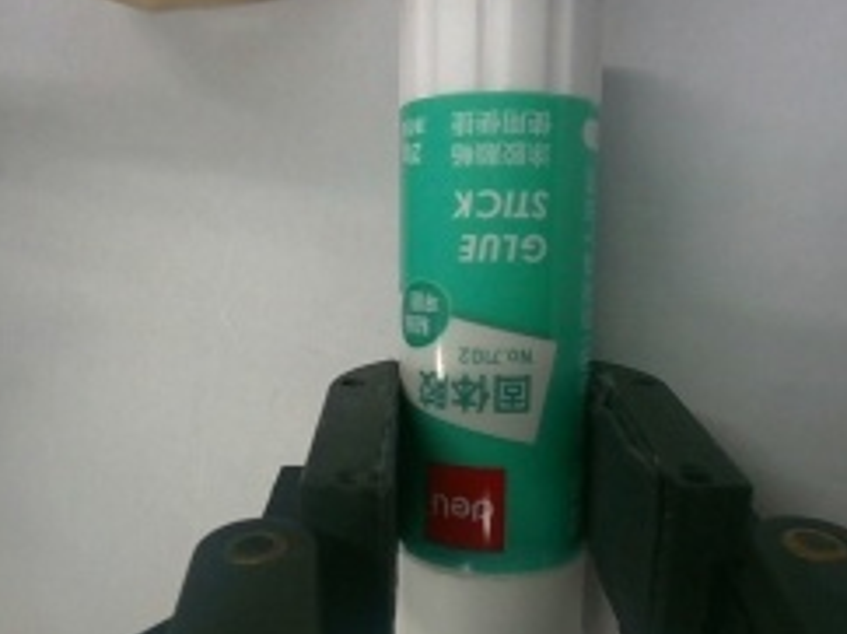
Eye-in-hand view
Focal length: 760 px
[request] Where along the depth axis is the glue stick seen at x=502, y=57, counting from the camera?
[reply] About 7.2 cm.
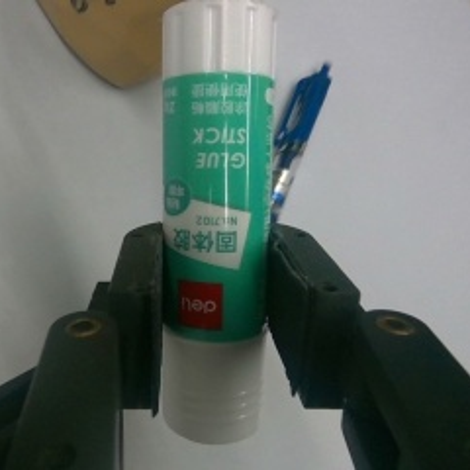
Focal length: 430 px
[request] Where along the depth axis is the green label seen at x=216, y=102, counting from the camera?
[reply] About 7.4 cm.
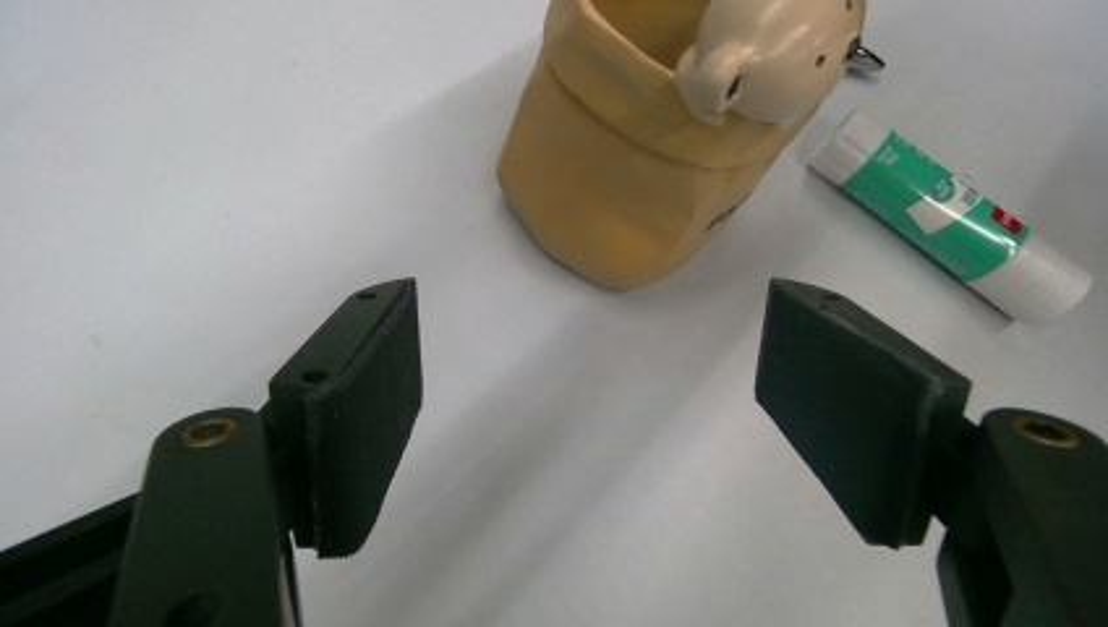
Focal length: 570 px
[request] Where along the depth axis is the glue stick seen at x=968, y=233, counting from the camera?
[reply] About 19.2 cm.
